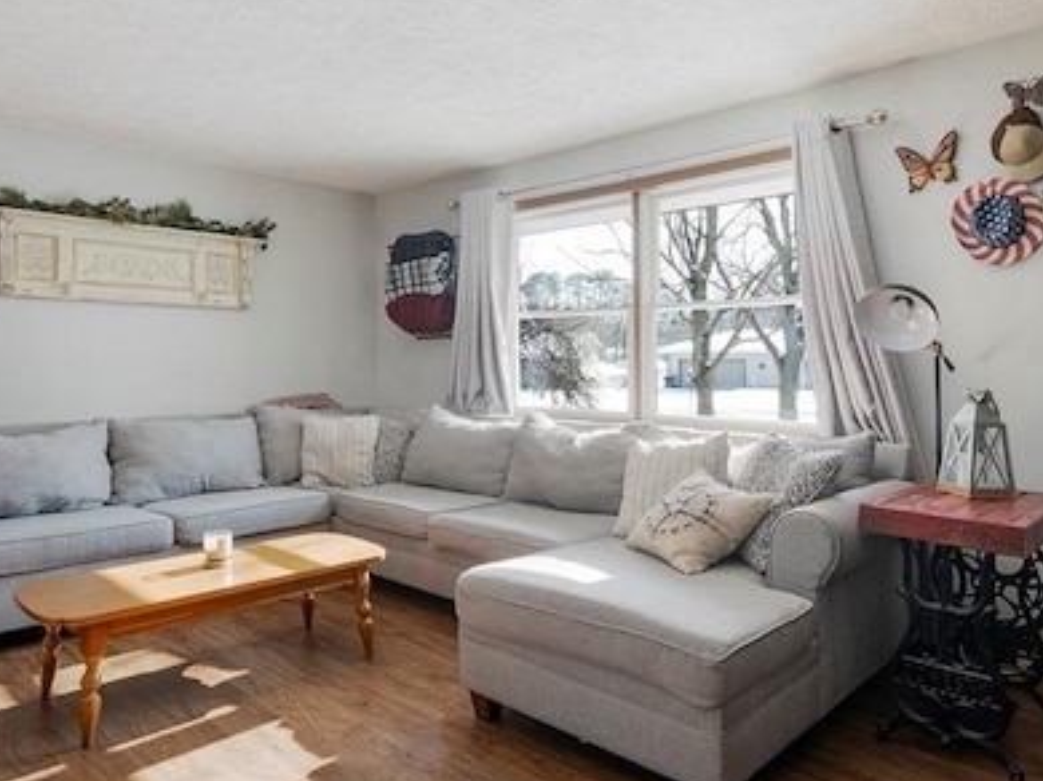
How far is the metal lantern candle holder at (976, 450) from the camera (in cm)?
247.5
